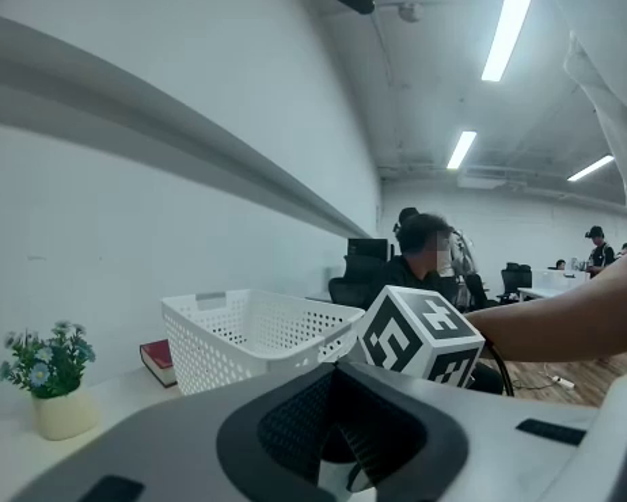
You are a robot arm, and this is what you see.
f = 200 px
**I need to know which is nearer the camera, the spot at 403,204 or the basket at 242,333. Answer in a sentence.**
Comparing how far the spot at 403,204 and the basket at 242,333 are from the camera, the nearer is the basket at 242,333.

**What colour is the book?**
The book is red.

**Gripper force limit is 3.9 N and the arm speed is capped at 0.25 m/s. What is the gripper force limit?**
The gripper force limit is 3.9 N.

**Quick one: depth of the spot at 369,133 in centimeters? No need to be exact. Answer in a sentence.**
The estimated depth of the spot at 369,133 from the camera is 340 cm.

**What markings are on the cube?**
Black and white square marker patterns

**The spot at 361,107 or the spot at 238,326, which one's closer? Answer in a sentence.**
The nearer to the camera, of the spot at 238,326 and the spot at 361,107, is the spot at 238,326.

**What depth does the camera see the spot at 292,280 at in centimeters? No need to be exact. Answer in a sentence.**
The range from the camera to the spot at 292,280 is 146 cm.

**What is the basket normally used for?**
It is normally used for holding or carrying things.

